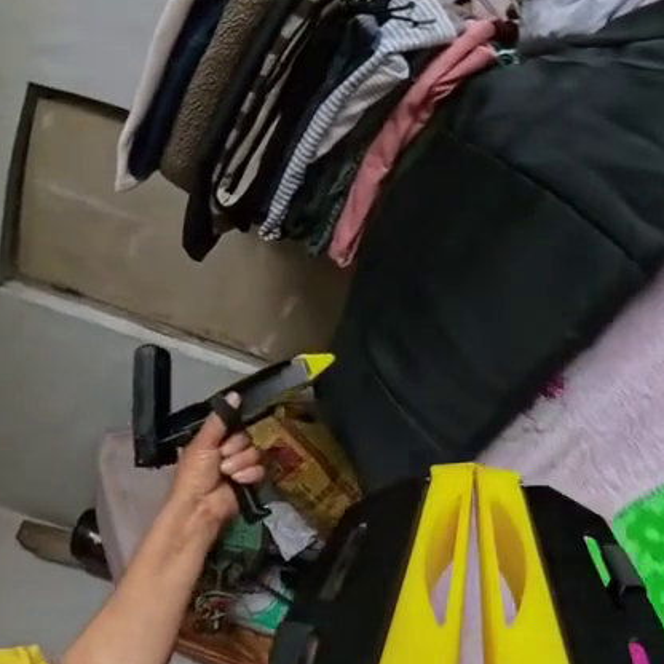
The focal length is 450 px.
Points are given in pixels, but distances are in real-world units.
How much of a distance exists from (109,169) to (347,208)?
1.59 m

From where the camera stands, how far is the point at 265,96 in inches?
24.02

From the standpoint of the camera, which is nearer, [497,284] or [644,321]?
[644,321]

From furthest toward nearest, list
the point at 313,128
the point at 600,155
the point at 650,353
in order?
1. the point at 313,128
2. the point at 600,155
3. the point at 650,353

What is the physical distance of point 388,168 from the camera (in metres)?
0.66

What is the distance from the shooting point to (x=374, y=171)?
665 mm

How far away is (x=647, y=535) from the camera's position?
19.4 cm

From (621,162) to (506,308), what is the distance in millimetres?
152

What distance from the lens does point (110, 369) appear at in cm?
237.5

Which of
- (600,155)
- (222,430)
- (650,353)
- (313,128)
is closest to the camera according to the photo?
(650,353)

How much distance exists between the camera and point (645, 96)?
30.3 centimetres

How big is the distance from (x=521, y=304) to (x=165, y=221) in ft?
6.37

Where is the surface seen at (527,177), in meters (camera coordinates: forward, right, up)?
(0.361, 0.157, 0.140)

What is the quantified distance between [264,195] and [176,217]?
1450 mm

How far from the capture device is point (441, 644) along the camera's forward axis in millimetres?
58

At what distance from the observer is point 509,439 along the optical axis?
0.35 metres

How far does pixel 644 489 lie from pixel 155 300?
2.30m

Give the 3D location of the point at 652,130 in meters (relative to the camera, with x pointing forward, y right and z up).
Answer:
(0.287, 0.231, 0.179)

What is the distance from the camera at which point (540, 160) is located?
357mm

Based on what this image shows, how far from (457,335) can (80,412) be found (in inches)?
107.56

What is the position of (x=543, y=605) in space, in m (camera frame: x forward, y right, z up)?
(0.061, 0.035, -0.046)

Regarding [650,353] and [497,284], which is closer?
[650,353]

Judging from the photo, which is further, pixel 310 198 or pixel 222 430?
pixel 310 198
